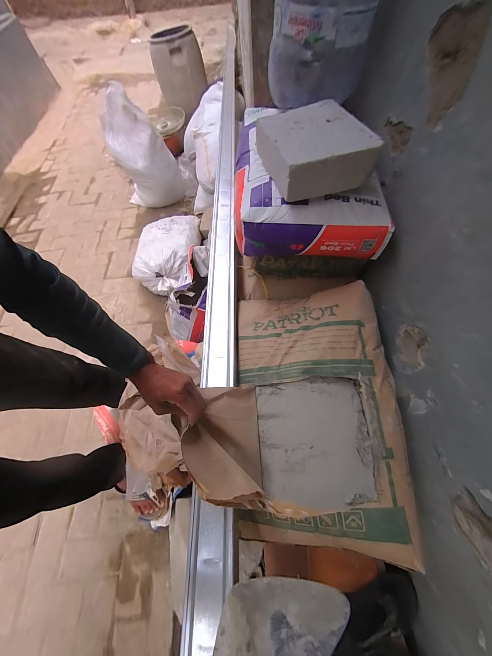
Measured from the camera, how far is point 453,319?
44.6 cm

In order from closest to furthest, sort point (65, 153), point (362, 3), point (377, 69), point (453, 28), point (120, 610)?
point (453, 28), point (362, 3), point (377, 69), point (120, 610), point (65, 153)

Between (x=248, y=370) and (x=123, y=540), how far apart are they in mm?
784

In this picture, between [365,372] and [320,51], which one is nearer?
[365,372]

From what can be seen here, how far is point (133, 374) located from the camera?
0.412 meters

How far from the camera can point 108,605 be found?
0.736m

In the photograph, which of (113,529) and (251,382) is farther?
(113,529)

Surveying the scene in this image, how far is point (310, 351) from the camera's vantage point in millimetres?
518

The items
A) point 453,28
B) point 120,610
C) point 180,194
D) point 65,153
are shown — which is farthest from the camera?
point 65,153

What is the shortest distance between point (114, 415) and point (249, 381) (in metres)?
0.750

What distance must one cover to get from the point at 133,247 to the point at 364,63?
50.10 inches

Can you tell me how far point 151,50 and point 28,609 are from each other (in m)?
2.976

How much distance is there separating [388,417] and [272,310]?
35.2cm

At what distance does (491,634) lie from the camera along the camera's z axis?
1.343ft

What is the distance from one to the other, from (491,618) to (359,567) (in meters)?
0.293

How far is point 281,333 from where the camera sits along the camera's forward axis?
581 mm

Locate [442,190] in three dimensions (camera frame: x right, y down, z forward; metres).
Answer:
(0.368, -0.258, 0.458)

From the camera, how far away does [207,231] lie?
4.407 ft

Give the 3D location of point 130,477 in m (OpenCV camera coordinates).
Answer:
(-0.269, 0.348, 0.567)

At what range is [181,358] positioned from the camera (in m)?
0.673

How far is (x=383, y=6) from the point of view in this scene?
0.509 meters

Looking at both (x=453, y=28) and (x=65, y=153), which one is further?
(x=65, y=153)

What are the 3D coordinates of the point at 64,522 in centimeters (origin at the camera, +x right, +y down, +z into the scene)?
(-63.2, 67.9, 85.1)
